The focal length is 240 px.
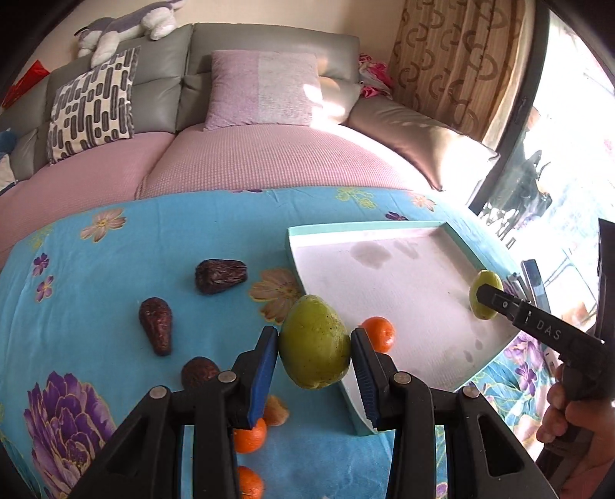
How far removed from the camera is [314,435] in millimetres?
157

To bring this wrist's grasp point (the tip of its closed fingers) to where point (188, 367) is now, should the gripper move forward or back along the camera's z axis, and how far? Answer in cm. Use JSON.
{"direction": "forward", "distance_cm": 2.2}

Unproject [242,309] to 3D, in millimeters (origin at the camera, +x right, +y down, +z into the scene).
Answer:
(-69, 39, 226)

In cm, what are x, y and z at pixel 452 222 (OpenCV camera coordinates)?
(30.3, -10.4, 43.6)

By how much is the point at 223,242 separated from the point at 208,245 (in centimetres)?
2.0

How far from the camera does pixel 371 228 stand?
0.32 m

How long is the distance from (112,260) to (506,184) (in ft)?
5.14

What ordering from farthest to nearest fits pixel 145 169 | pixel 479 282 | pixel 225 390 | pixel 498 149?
pixel 498 149 → pixel 145 169 → pixel 479 282 → pixel 225 390

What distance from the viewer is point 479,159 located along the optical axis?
535 mm

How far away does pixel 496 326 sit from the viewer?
264 mm

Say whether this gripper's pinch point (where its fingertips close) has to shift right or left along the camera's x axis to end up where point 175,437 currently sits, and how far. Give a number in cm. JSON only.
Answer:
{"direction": "left", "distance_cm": 4.4}

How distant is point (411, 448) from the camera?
44 mm

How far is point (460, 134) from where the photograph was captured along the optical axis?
21.90 inches

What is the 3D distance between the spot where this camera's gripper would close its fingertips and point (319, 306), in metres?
0.02

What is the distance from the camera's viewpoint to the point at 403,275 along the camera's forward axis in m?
0.30

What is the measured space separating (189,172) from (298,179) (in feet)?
0.72

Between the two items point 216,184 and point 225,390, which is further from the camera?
point 216,184

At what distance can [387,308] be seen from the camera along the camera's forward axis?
0.833 ft

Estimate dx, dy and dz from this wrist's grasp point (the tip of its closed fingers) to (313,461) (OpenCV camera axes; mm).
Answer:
(2, 116, 10)

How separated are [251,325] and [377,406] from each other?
17.0 centimetres

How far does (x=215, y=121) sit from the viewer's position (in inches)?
22.10

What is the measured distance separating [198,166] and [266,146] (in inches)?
6.75

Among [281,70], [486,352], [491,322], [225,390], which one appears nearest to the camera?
[225,390]

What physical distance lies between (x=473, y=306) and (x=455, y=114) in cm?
94.7

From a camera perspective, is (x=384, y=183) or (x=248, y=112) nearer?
(x=384, y=183)

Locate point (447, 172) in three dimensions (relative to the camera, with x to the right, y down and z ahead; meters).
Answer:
(0.392, -0.285, 0.555)

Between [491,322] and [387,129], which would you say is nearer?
[491,322]
